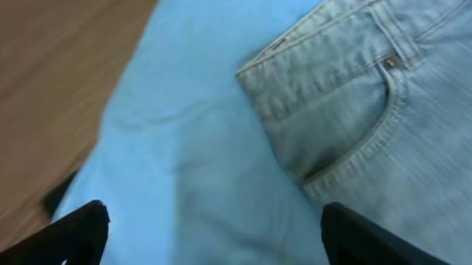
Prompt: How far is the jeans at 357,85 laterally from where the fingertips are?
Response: Measured sideways from the fingers, the position of the jeans at 357,85 is 10.7 centimetres right.

